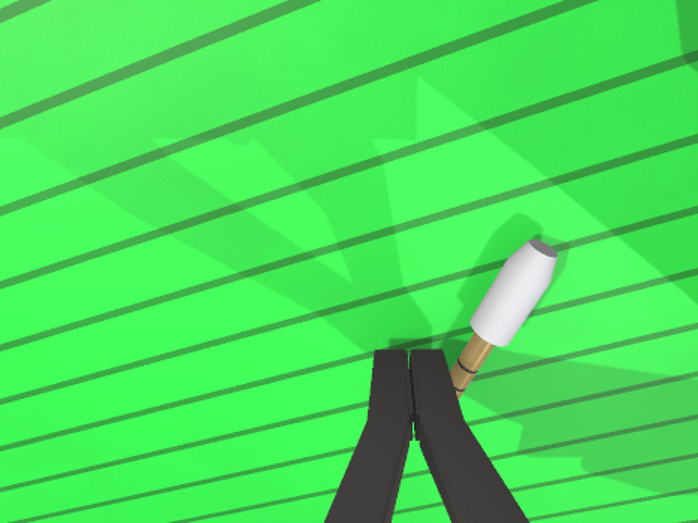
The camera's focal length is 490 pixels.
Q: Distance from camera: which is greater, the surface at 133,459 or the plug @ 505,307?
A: The surface at 133,459
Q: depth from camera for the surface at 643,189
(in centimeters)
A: 11.5 cm
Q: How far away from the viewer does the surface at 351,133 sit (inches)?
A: 4.4 in
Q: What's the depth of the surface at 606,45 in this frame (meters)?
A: 0.099 m
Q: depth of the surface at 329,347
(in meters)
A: 0.148 m
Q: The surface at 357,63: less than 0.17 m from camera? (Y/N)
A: Y
